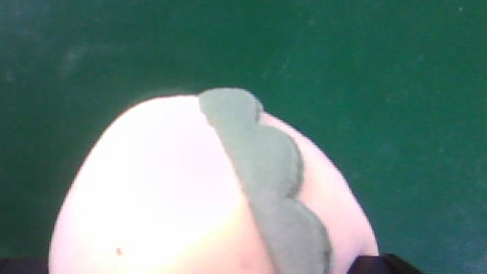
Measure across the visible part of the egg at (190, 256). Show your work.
Real size ≈ 6.0 cm
Edges: (50, 256), (355, 256)
Size in the image = 355 - 50 = 305 px
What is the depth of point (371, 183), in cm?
19.1
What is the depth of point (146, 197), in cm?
9.4
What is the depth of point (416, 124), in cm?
18.8
